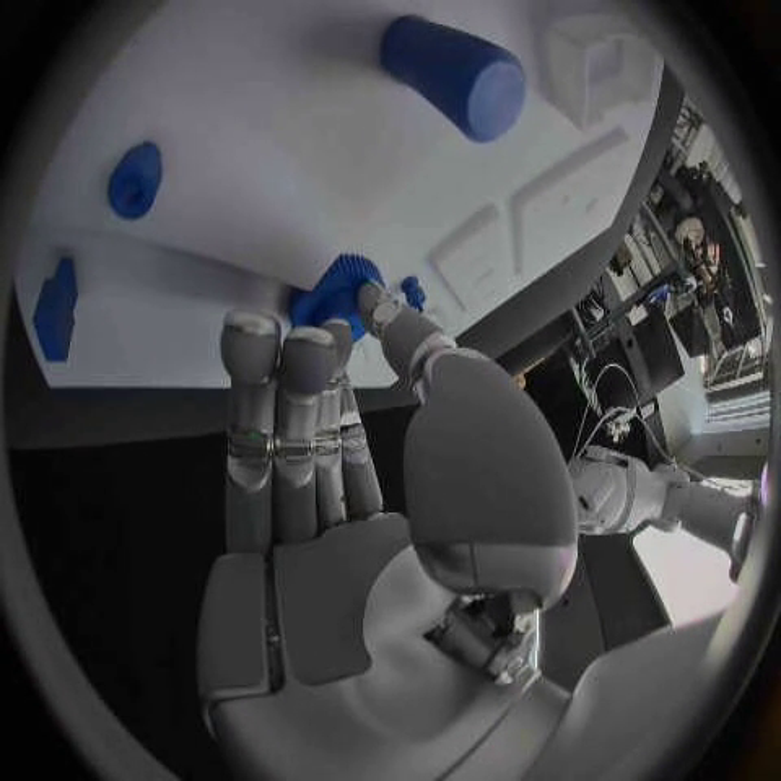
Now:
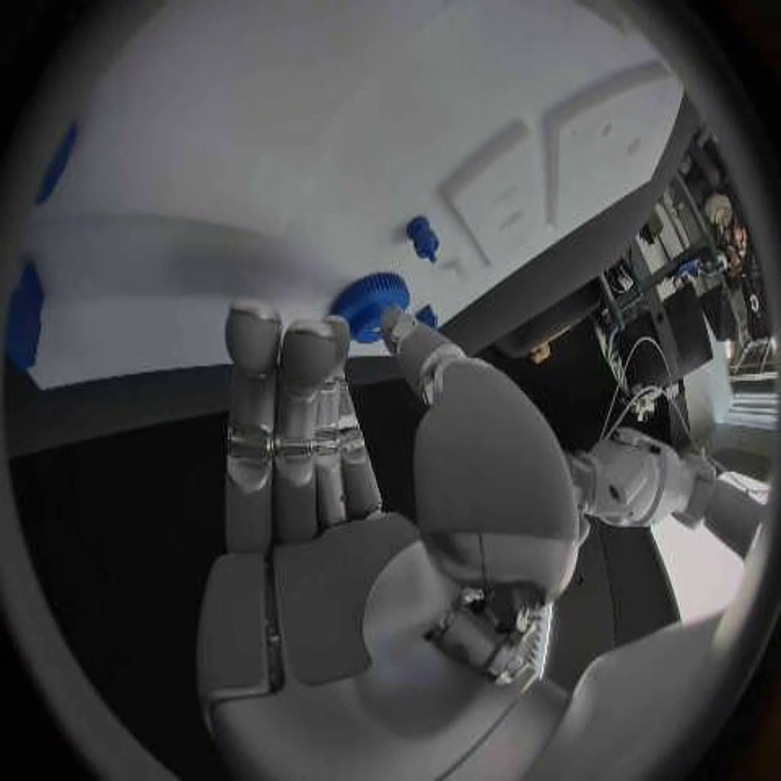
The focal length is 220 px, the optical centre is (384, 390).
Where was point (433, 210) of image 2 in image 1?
[422, 273]
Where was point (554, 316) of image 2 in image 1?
[528, 348]
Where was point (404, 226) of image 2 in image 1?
[398, 283]
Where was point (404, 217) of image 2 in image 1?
[398, 276]
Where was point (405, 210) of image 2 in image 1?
[399, 271]
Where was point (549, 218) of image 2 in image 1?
[516, 271]
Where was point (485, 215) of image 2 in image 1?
[463, 275]
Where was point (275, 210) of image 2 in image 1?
[309, 272]
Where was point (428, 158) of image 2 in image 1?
[421, 236]
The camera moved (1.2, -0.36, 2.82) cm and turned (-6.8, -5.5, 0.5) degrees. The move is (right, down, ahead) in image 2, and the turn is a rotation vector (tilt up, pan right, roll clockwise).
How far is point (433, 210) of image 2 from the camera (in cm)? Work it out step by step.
In image 1: (422, 273)
Lens distortion: too large to triangulate
Estimated depth ≈ 10.3 cm
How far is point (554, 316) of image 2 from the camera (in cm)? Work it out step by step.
In image 1: (528, 348)
Lens distortion: too large to triangulate
Estimated depth ≈ 97.3 cm
